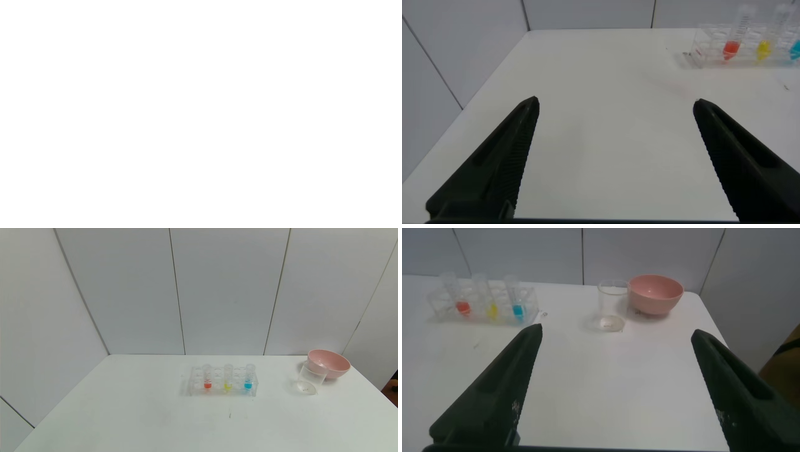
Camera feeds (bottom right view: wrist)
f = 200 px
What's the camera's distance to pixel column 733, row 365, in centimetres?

8.9 centimetres

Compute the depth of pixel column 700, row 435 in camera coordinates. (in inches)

12.8 inches

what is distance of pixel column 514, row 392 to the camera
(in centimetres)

8.4 centimetres

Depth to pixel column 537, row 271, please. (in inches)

26.5 inches

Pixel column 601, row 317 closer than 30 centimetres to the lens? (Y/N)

N

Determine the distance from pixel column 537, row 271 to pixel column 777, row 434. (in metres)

0.716 metres

